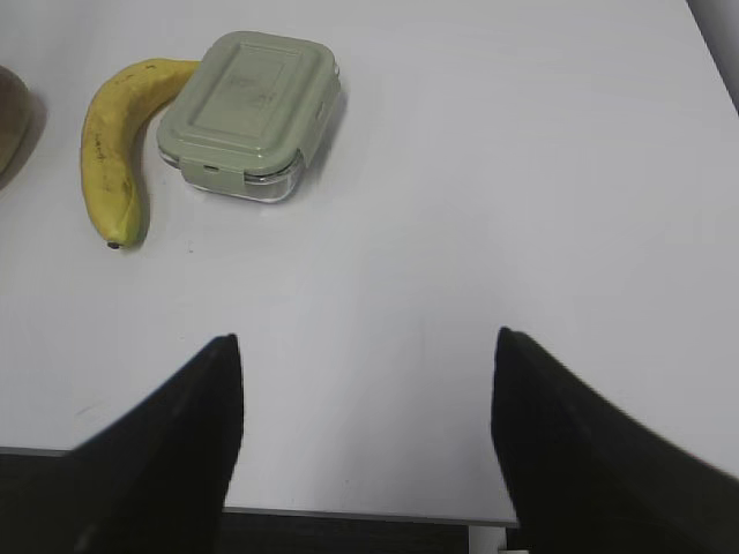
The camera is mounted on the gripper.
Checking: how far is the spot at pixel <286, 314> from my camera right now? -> The camera sees the spot at pixel <286, 314> at a depth of 38.1 cm.
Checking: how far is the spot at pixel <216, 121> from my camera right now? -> The camera sees the spot at pixel <216, 121> at a depth of 39.8 cm.
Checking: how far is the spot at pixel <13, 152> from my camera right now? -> The camera sees the spot at pixel <13, 152> at a depth of 44.8 cm.
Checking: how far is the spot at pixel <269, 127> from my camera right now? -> The camera sees the spot at pixel <269, 127> at a depth of 39.5 cm.
